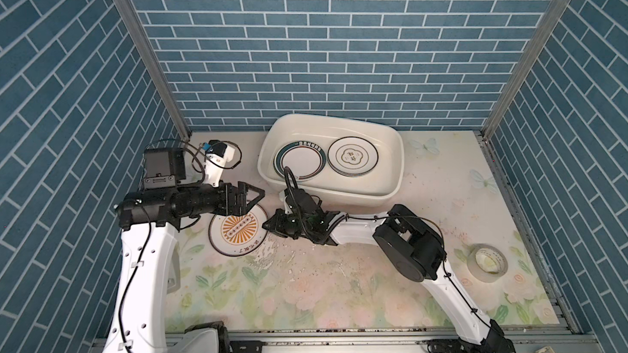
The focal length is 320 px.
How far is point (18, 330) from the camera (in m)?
0.58
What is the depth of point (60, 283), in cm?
67.1
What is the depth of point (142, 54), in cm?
97.9
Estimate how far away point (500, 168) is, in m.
1.19
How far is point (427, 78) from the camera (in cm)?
108.5
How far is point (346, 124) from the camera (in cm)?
115.2
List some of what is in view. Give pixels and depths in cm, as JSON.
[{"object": "rubber band loop", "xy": [542, 349], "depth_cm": 74.5}]
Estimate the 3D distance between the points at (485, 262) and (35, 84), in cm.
115.6
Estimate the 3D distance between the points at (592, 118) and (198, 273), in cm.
110.5
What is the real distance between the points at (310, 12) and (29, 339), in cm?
97.4
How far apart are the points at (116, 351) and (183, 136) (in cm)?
97.9
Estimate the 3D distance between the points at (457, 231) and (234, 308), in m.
0.68
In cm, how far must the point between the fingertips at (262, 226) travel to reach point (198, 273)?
21.4
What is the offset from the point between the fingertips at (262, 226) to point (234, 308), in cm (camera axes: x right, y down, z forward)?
-4.8, 18.6, -13.2
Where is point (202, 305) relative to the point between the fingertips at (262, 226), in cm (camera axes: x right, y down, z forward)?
-13.5, 18.2, -12.3
